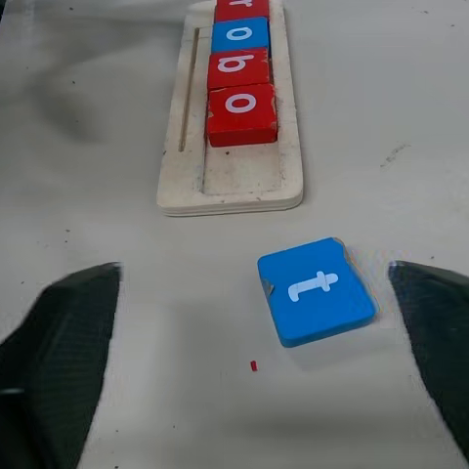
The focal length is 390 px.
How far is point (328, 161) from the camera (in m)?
0.17
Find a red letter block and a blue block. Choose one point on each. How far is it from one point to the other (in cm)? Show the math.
Red letter block: at (241, 111), depth ~ 17.9 cm
Blue block: at (318, 297), depth ~ 12.4 cm
Difference across the image ~ 8.0 cm
Depth difference = 17.9 - 12.4 = 5.5 cm
Straight-line distance = sqrt(difference across the image**2 + depth difference**2) = sqrt(8.0**2 + 5.5**2) = 9.7 cm
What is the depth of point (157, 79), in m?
0.22
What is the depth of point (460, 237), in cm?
13.9
